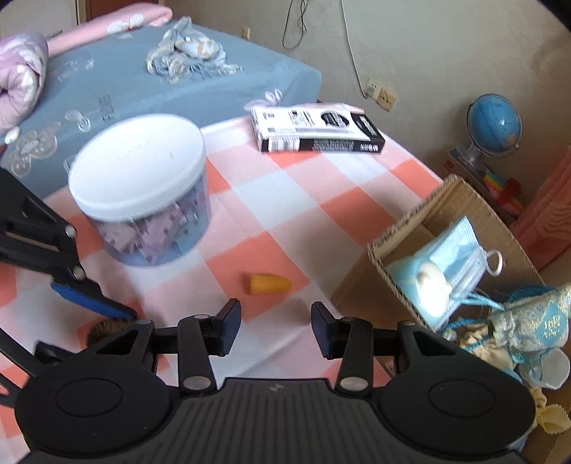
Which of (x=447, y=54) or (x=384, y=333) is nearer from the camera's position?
(x=384, y=333)

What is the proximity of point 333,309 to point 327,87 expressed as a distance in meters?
1.405

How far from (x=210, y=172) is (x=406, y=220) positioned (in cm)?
18.3

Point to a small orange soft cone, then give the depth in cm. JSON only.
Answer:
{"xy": [268, 284], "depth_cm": 17.8}

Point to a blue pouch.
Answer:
(535,321)

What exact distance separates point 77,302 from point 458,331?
25.9cm

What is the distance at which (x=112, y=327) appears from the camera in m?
0.140

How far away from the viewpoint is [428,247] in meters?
0.173

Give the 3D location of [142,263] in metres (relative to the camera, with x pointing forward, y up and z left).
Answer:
(0.178, -0.014, 0.098)

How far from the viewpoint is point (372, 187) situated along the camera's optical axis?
0.856ft

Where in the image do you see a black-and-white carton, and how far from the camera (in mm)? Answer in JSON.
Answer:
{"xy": [318, 134], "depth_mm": 270}

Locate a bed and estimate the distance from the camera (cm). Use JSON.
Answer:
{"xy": [143, 82], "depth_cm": 52.2}

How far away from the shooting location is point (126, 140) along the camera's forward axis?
157 millimetres

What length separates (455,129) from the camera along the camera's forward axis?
32.38 inches

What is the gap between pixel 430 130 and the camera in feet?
3.024

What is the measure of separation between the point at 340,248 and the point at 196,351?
0.160 meters

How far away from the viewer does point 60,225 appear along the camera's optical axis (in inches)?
4.83

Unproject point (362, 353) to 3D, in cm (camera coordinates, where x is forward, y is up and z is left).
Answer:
(7.4, -3.3, -2.7)

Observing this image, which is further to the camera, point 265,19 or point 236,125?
point 265,19

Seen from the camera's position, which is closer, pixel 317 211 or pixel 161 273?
pixel 161 273

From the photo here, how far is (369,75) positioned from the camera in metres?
1.009
